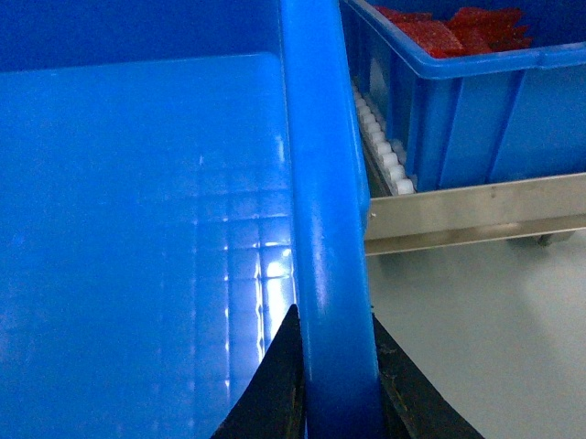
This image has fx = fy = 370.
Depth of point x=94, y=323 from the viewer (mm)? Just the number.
229
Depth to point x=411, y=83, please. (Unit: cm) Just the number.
39.4
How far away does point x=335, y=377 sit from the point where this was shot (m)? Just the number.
0.070
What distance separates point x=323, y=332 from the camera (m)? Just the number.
0.072
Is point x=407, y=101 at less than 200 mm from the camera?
no
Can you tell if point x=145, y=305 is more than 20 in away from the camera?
no
